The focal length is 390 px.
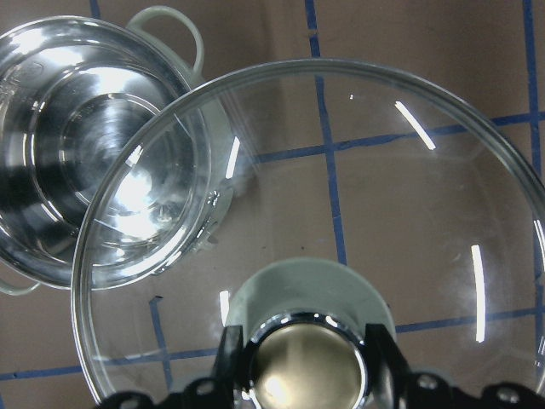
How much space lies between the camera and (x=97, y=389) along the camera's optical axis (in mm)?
204

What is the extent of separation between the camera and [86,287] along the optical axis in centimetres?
20.3

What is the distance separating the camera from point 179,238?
0.35 metres

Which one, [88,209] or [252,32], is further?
[252,32]

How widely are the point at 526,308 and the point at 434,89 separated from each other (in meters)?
0.41

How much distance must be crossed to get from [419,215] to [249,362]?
360mm

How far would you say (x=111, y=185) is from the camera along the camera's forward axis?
199 millimetres

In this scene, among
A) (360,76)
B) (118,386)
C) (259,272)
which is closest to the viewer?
(259,272)

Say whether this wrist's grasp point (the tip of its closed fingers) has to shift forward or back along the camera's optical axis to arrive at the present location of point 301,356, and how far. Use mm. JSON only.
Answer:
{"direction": "back", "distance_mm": 25}

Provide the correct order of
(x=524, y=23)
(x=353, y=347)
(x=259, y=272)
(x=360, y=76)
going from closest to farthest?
(x=353, y=347) → (x=259, y=272) → (x=360, y=76) → (x=524, y=23)

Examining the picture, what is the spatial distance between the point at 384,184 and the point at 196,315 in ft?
0.88

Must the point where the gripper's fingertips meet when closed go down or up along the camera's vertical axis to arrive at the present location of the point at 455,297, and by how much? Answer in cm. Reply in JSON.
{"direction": "down", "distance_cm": 5.6}

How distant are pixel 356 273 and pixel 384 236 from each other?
31.4cm

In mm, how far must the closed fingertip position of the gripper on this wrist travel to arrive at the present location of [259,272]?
36

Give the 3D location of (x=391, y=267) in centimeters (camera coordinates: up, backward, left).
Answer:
(-7.9, -47.3, -13.6)

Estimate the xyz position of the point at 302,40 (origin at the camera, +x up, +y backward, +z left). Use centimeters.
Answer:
(18.1, -44.2, -2.8)

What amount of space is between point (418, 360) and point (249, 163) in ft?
1.07

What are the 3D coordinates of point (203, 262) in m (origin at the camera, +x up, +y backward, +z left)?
(-0.071, -0.467, 0.087)

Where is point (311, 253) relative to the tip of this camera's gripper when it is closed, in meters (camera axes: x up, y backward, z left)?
(-0.001, -0.309, -0.029)

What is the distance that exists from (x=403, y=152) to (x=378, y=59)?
4.35 inches

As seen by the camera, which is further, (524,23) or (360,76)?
(524,23)

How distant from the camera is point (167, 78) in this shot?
335 mm

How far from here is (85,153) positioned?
43.2cm

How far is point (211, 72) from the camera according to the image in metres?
0.45

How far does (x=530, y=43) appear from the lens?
1.419ft

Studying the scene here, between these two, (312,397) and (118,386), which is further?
(118,386)

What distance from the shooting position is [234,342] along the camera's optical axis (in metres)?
0.14
